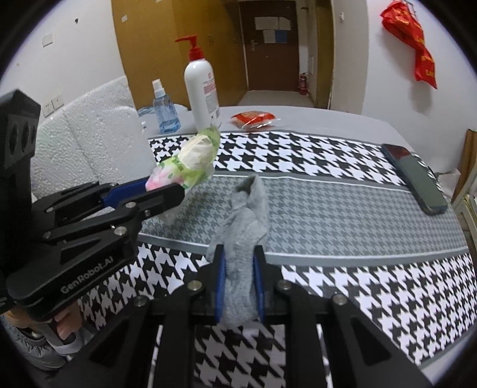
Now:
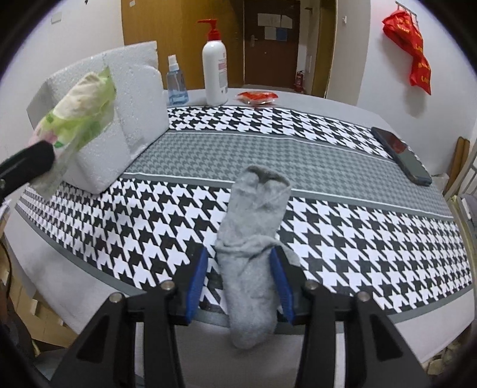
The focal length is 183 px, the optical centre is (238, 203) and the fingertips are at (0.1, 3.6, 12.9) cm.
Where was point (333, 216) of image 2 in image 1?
[326, 286]
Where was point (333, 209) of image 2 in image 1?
[328, 276]
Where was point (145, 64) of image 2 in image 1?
[116, 106]
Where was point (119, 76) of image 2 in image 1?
[87, 129]
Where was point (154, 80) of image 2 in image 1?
[130, 121]
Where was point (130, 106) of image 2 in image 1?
[106, 158]
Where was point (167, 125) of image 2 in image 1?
[154, 164]
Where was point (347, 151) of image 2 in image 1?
[354, 185]
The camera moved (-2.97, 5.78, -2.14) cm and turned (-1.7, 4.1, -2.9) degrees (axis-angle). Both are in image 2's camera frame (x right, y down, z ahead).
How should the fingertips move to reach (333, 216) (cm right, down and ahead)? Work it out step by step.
In image 1: (326, 286)
Lens distortion: too large to triangulate
Depth by eye ≈ 16.0 cm
Right of the camera ≈ 9.1 cm
Down from the camera ≈ 1.3 cm
Offset = (right, down, depth) − fingertips = (9.1, 1.3, 16.0) − (0.1, 3.6, 12.9) = (9.0, -2.3, 3.1) cm
Between the fingers? no
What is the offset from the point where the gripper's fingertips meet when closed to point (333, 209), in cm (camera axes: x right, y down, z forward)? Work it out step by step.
In image 1: (328, 276)
Lens distortion: too large to triangulate
Depth by eye ≈ 16.6 cm
Right of the camera ≈ 9.5 cm
Down from the camera ≈ 0.6 cm
Offset = (right, down, depth) − fingertips = (9.5, 0.6, 16.6) − (0.1, 3.6, 12.9) = (9.4, -3.0, 3.7) cm
Between the fingers? no
